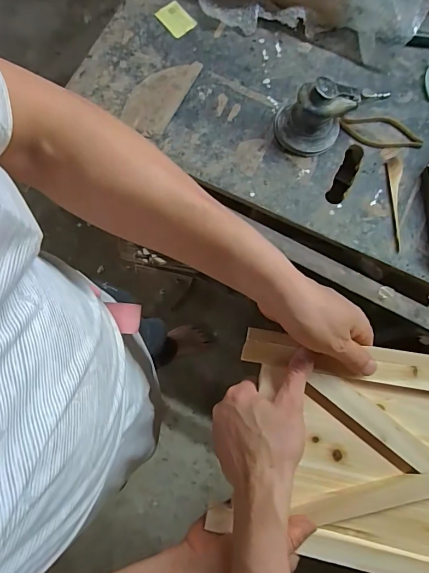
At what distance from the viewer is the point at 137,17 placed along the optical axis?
0.774 meters

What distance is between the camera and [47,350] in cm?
26.2

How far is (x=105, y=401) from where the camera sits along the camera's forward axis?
0.313 metres

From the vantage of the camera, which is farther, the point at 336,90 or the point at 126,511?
the point at 126,511

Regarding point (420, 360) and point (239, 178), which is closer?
point (420, 360)

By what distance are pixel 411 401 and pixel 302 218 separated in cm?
36.5

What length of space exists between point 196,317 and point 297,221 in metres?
0.801

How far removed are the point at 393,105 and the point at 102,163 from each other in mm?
664

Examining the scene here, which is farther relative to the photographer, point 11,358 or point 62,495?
point 62,495

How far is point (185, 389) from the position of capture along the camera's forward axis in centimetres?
138.3

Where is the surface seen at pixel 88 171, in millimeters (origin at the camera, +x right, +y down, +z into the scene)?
(-96, -88, 288)

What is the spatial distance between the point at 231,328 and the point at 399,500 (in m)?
0.985

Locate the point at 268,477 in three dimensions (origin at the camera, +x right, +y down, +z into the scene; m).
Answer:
(0.048, 0.167, 0.332)

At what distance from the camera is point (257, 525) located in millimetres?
317

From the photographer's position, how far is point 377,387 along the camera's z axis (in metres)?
0.405

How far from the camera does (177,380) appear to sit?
1389 millimetres

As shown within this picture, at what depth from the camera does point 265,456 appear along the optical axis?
1.118 feet

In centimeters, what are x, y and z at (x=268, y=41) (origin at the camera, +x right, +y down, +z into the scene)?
(10.9, -49.1, 76.3)

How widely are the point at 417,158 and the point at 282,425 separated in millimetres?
591

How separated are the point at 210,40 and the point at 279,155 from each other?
0.959ft

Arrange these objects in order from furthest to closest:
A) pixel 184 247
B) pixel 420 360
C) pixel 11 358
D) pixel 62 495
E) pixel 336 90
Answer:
pixel 336 90, pixel 420 360, pixel 184 247, pixel 62 495, pixel 11 358

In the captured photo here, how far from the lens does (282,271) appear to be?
339 mm

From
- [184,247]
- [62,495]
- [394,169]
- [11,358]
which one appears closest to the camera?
[11,358]
